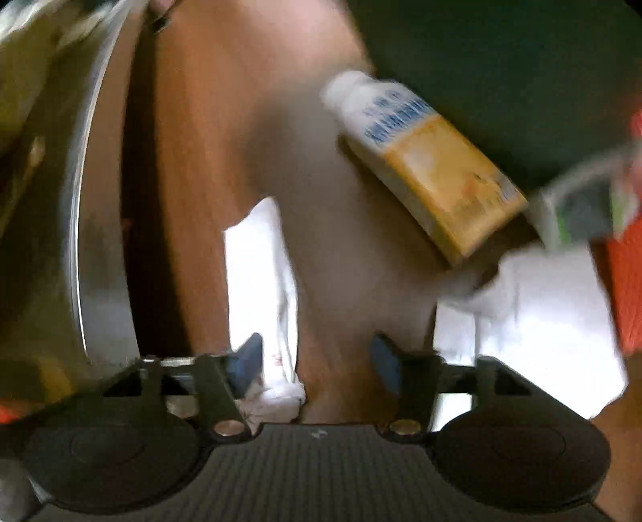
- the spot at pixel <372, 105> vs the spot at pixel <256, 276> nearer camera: The spot at pixel <372, 105>.
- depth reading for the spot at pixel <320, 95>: 20 cm.
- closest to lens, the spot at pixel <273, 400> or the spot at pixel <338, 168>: The spot at pixel <273, 400>.
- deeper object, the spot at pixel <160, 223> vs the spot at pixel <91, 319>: The spot at pixel <160, 223>.
